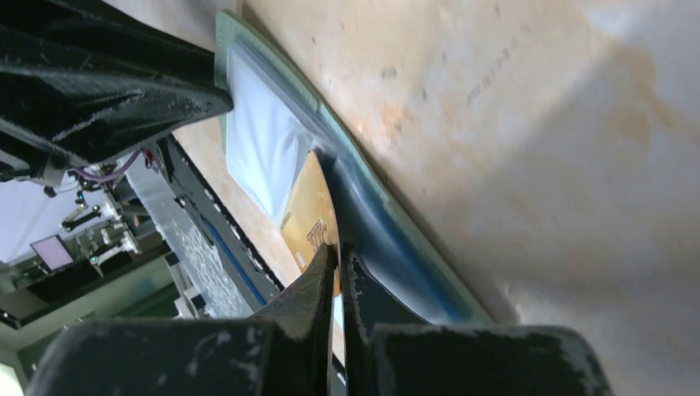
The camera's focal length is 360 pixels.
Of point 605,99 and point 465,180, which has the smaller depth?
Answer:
point 605,99
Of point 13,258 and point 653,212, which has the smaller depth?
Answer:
point 653,212
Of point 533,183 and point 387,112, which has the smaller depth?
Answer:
point 533,183
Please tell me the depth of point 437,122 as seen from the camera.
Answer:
0.096 m
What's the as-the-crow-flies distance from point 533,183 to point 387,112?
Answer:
0.047 m
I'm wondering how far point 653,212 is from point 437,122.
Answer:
0.051 m
